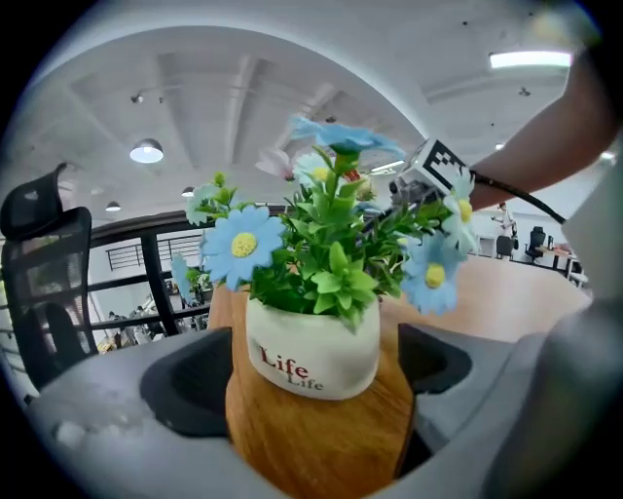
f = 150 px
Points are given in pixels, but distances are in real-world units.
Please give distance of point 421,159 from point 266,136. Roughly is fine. 4.8 m
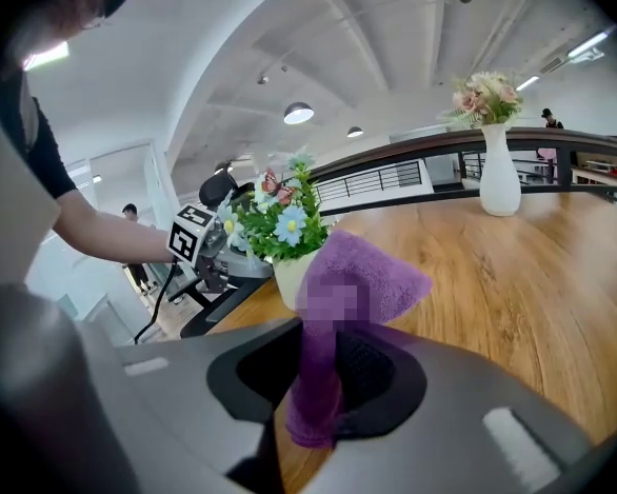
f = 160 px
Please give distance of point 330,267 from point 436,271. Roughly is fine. 0.2 m
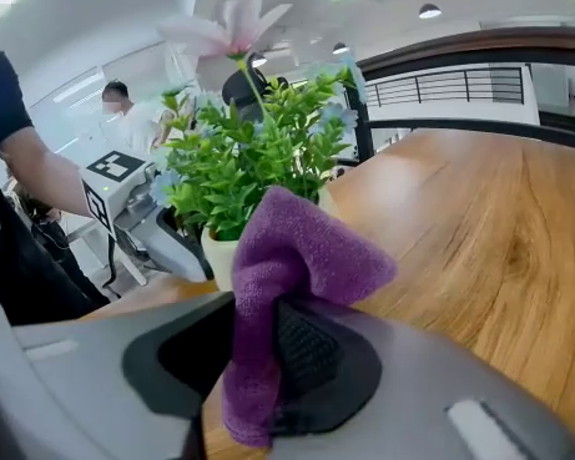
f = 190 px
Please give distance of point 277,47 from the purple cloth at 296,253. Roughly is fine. 5.6 m
